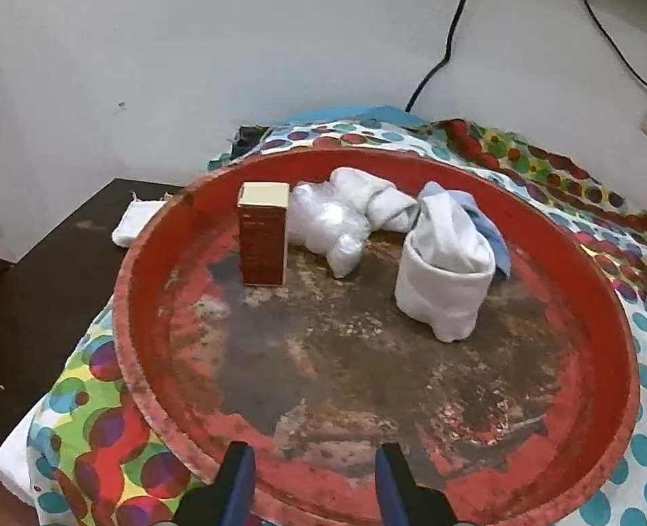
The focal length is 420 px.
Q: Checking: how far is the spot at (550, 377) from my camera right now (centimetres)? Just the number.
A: 22.9
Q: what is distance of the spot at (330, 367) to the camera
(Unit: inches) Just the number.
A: 8.8
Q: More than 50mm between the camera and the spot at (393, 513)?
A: yes
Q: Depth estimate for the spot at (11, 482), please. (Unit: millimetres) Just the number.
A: 273
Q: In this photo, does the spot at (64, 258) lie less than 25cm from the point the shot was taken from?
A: no
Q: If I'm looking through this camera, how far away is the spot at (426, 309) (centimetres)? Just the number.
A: 24.1
